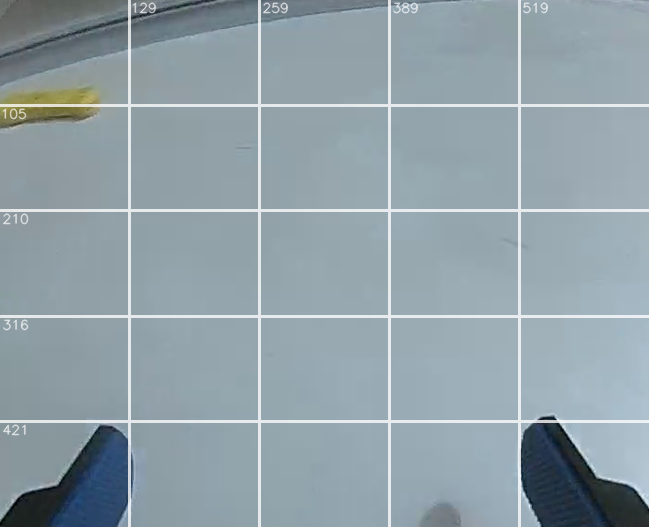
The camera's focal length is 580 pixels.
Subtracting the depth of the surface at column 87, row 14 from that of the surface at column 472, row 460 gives -21.0 cm.
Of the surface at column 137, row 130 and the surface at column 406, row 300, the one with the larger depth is the surface at column 137, row 130.
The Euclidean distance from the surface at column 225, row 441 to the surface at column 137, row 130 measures 16.6 cm.
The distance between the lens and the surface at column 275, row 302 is 19.3 cm.
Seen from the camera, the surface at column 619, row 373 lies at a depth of 15.7 cm.
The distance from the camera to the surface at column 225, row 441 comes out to 16.6 cm.
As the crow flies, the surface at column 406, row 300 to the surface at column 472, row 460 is 5.7 cm.
